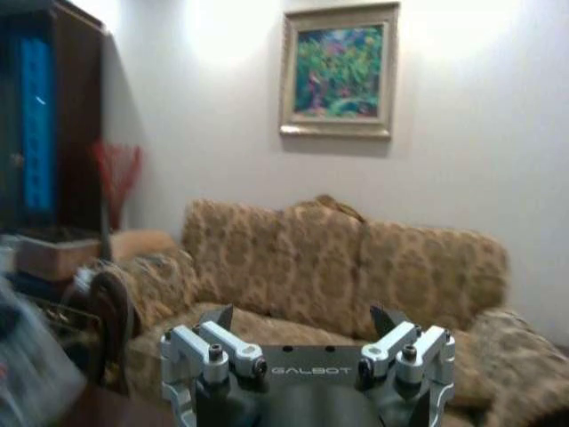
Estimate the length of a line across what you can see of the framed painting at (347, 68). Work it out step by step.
Actual span: about 77.1 cm
Edges: (282, 65), (395, 71)
Span in pixels = sqrt((395 - 282)^2 + (71 - 65)^2) = 113 px
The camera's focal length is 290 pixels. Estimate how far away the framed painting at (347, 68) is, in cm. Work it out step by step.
Depth = focal length * actual span / span in pixels = 290 * 77.1 / 113 = 197.9 cm
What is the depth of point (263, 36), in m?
2.152
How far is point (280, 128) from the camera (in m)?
2.107
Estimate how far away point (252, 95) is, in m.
2.199
